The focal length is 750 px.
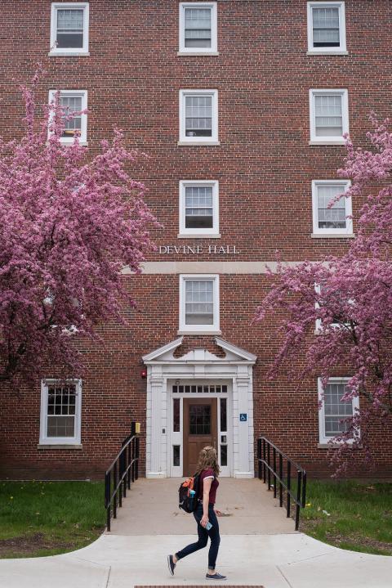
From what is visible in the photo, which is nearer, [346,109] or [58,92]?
[58,92]

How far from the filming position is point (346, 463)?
17.1 m

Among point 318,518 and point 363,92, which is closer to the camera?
point 318,518

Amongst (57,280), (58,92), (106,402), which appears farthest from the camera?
(106,402)

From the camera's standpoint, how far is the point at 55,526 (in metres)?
12.4

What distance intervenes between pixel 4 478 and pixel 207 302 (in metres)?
6.94

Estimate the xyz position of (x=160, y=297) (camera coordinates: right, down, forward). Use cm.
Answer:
(-95, 9, 1992)

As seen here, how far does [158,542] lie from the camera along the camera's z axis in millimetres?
11461

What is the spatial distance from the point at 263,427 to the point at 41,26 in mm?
12915

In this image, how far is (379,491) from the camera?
56.6 ft

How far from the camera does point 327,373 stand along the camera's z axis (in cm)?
1612

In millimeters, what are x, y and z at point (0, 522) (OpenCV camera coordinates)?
(-3302, 3846, 12602)

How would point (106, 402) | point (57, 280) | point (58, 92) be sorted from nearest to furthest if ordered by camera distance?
point (57, 280) < point (58, 92) < point (106, 402)

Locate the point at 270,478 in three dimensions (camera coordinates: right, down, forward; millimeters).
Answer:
(1717, 4223, 17156)

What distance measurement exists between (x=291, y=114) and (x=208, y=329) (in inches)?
257

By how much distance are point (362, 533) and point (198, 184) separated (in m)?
11.4

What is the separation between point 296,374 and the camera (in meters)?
19.4

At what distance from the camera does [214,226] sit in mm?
20453

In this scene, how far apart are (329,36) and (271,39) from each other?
174 cm

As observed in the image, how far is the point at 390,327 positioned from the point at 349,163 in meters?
3.39

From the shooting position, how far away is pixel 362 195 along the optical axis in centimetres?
2042

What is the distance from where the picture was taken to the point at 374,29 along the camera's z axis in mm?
21562

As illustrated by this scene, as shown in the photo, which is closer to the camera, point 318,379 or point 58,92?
point 58,92
